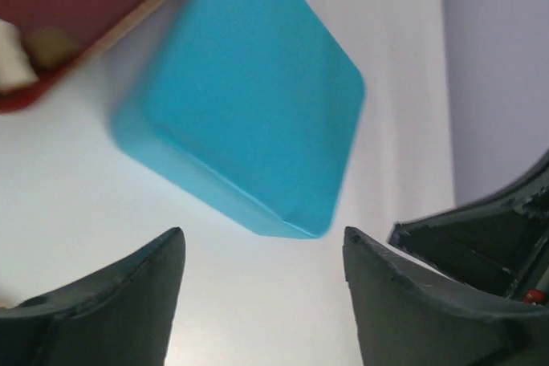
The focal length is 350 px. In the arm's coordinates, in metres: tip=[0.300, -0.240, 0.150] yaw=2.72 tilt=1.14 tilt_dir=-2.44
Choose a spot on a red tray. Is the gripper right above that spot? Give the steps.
Red tray: pixel (95, 20)
Where the gripper would land: (133, 230)
Gap right in the picture ~ -0.032 m
Gap up in the picture ~ 0.145 m
Picture right, in the arm's axes = (cos(yaw), sin(yaw)) = (cos(2.72), sin(2.72)) = (-0.912, 0.409)
Picture up, in the arm's axes = (-sin(yaw), cos(yaw)) = (-0.409, -0.912)
Move = gap right * picture right + gap up * picture up = -0.032 * (-0.912, 0.409) + 0.145 * (-0.409, -0.912) = (-0.030, -0.145) m
Goal = tip + move = (0.300, -0.240) + (-0.030, -0.145) = (0.270, -0.385) m
Distance to move = sqrt((-0.030)**2 + (-0.145)**2) = 0.148 m
Lined up (within 0.02 m)? 0.148 >= 0.02, so no
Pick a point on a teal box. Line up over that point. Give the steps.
Teal box: pixel (237, 114)
Where the gripper would land: (133, 230)
Gap right in the picture ~ 0.045 m
Gap up in the picture ~ 0.080 m
Picture right, in the arm's axes = (cos(yaw), sin(yaw)) = (cos(2.72), sin(2.72)) = (-0.912, 0.409)
Picture up, in the arm's axes = (-sin(yaw), cos(yaw)) = (-0.409, -0.912)
Move = gap right * picture right + gap up * picture up = 0.045 * (-0.912, 0.409) + 0.080 * (-0.409, -0.912) = (-0.074, -0.055) m
Goal = tip + move = (0.300, -0.240) + (-0.074, -0.055) = (0.226, -0.295) m
Distance to move = sqrt((-0.074)**2 + (-0.055)**2) = 0.092 m
Already lined up (within 0.02 m)? 0.092 >= 0.02, so no
